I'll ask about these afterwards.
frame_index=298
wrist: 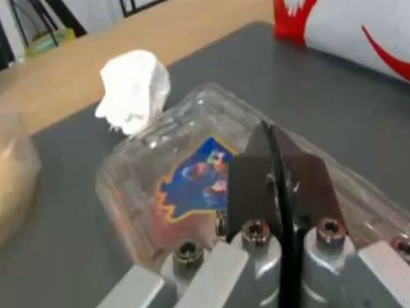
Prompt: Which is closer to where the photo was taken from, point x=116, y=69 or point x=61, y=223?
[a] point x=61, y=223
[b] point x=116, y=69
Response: a

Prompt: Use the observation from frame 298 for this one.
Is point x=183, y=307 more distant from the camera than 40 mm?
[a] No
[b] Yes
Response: b

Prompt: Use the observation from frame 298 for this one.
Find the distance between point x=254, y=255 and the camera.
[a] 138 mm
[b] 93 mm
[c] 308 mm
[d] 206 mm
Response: b

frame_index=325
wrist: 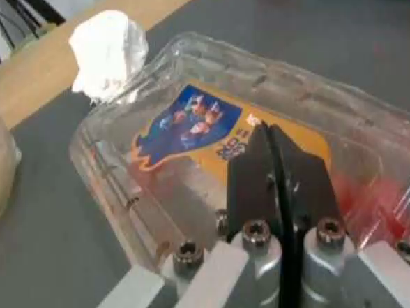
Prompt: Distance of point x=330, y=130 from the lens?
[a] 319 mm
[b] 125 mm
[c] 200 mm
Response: c

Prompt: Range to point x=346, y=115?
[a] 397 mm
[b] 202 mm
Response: b

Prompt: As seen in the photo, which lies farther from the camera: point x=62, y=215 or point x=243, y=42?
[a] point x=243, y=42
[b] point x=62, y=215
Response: a

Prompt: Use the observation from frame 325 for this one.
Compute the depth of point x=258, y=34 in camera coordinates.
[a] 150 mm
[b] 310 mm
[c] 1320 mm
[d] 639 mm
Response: b

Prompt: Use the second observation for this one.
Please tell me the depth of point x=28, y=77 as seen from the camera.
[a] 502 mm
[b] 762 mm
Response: a

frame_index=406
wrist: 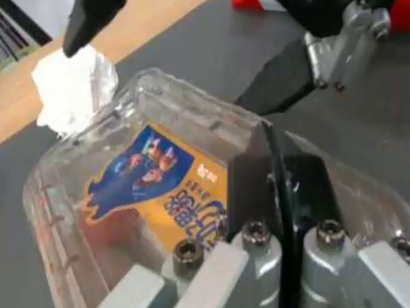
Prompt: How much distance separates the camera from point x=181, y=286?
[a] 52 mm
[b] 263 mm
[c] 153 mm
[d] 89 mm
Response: d

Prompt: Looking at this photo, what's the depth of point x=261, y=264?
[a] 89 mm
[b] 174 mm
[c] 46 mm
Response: a

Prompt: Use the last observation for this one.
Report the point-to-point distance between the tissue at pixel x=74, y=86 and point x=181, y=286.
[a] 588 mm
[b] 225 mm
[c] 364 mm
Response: b

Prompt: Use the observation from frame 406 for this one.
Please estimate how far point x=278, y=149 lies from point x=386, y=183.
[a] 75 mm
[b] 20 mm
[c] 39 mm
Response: a

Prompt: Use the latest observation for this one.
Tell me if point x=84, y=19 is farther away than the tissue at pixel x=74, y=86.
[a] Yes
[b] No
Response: b

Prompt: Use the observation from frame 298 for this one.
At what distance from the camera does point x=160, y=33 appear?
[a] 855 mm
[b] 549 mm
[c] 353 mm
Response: b

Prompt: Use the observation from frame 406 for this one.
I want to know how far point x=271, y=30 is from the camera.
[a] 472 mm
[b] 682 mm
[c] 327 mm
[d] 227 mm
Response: c

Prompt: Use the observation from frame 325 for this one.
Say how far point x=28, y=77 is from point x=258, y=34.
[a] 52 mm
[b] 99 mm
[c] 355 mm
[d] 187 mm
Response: c

